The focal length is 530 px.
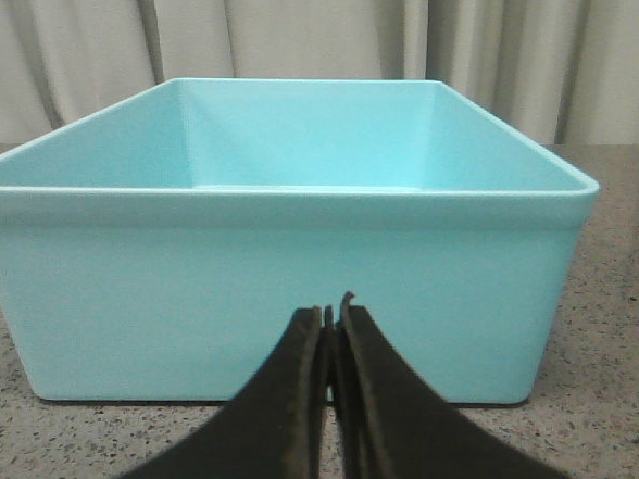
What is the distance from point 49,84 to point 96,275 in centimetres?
53.3

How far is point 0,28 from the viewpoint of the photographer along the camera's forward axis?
0.60 meters

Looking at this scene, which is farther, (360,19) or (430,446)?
(360,19)

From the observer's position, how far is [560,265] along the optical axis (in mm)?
199

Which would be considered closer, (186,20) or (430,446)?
(430,446)

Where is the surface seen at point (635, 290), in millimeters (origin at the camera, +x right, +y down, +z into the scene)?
(192, 31, 324)

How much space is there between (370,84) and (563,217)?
0.998 ft

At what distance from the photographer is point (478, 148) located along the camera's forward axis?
0.32 meters

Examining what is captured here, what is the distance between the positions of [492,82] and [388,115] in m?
0.28

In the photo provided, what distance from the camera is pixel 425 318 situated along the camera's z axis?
0.21 metres

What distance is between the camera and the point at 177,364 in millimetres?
224

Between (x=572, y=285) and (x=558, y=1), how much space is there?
1.387ft

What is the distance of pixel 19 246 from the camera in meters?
0.20

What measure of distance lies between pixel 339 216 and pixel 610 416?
147 millimetres

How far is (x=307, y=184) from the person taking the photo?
49.9cm

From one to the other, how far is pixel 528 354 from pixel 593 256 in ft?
0.61

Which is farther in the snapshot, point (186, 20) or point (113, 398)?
point (186, 20)

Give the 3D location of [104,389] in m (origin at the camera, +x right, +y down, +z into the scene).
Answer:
(-0.091, 0.063, 0.232)

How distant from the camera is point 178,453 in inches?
2.53

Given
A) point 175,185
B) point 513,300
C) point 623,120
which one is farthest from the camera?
point 623,120

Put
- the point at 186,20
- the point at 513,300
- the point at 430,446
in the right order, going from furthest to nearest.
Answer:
the point at 186,20 → the point at 513,300 → the point at 430,446

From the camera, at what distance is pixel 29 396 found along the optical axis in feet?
0.80

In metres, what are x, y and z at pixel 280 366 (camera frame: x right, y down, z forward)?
(-0.006, 0.021, 0.090)
